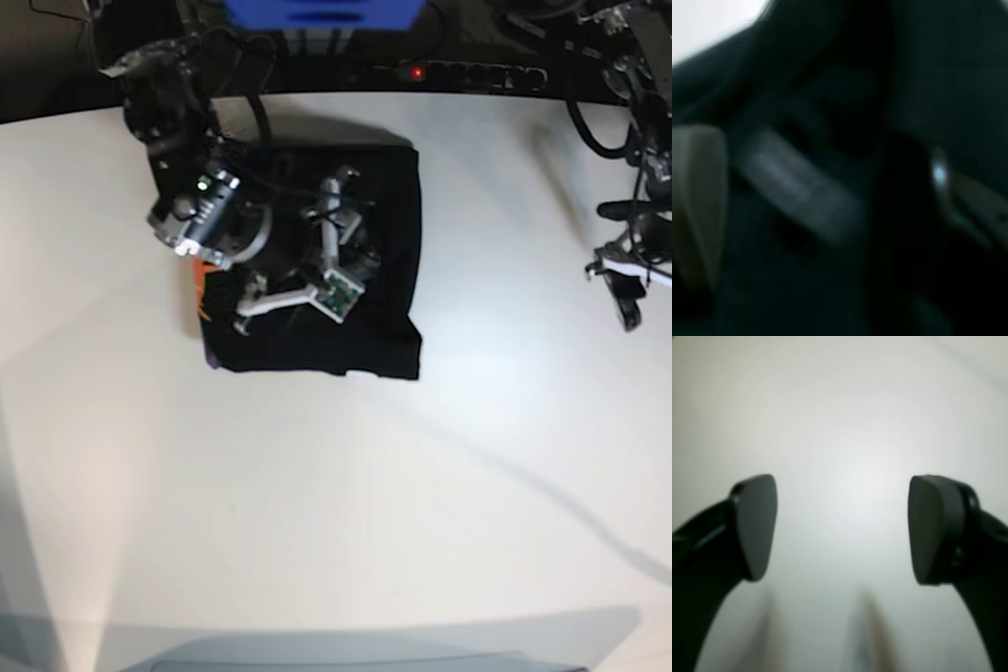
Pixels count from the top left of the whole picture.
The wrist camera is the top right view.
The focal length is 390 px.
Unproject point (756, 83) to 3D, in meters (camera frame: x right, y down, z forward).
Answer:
(-0.034, -0.034, 0.157)

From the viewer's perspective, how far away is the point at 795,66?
0.16m

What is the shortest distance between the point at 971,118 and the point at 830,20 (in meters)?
0.07

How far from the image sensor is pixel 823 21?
0.539ft

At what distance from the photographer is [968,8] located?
0.602 feet

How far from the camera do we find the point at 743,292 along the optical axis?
0.14m

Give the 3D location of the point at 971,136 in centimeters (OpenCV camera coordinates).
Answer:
(5.6, -1.3, 17.5)

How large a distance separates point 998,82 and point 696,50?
0.454ft

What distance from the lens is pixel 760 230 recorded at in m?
0.14

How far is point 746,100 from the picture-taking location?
0.15m

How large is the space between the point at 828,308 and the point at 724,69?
104 millimetres

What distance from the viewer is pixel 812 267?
14.6 cm

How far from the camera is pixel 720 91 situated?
156 mm

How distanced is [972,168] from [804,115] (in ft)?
0.25

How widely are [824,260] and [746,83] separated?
7.7 cm

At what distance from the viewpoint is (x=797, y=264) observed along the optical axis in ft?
0.48

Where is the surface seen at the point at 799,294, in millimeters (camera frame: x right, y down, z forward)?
(-16, 48, 145)

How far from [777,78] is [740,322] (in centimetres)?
9.7

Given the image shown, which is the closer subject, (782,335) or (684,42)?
(782,335)
